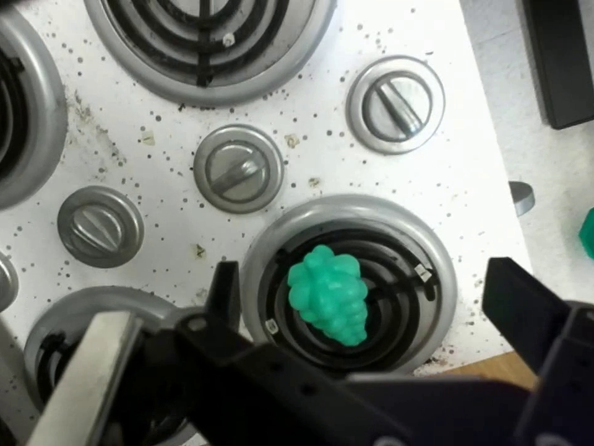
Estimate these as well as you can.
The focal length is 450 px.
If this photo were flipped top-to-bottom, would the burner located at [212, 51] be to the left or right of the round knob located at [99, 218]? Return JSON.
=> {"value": "right"}
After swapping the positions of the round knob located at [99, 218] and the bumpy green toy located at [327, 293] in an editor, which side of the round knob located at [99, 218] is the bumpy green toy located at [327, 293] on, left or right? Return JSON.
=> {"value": "left"}
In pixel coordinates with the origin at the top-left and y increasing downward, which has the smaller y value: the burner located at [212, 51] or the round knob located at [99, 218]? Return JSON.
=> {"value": "the burner"}
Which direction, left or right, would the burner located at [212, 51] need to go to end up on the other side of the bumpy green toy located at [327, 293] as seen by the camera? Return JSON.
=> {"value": "right"}
